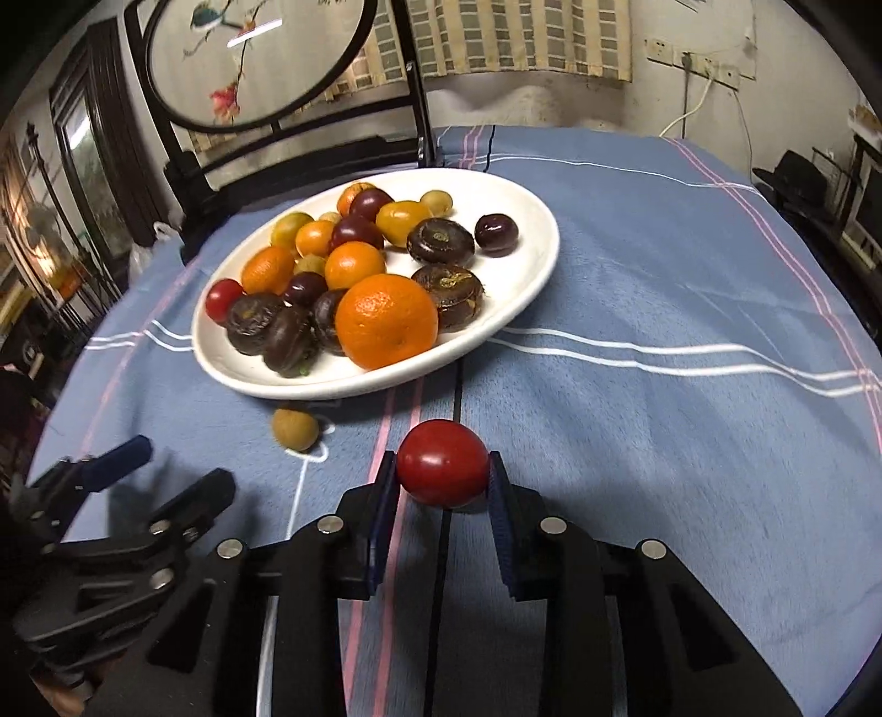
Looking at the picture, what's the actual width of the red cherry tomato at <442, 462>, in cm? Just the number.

3.1

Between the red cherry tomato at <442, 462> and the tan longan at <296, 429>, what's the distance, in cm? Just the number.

7.6

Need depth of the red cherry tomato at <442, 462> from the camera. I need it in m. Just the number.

0.105

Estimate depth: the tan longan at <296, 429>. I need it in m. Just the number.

0.143

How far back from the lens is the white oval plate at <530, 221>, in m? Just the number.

0.205

